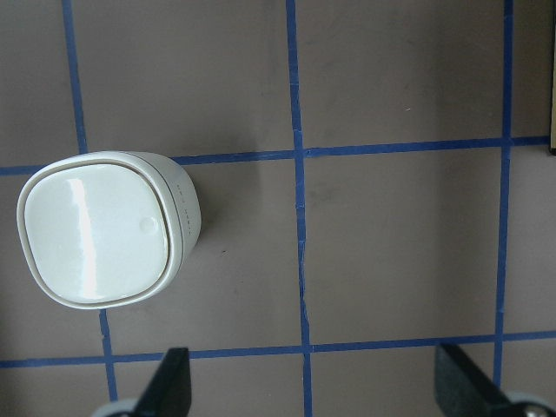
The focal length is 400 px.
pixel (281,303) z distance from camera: 0.485 meters
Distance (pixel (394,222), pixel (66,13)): 0.430 meters
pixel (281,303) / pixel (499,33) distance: 0.391 meters
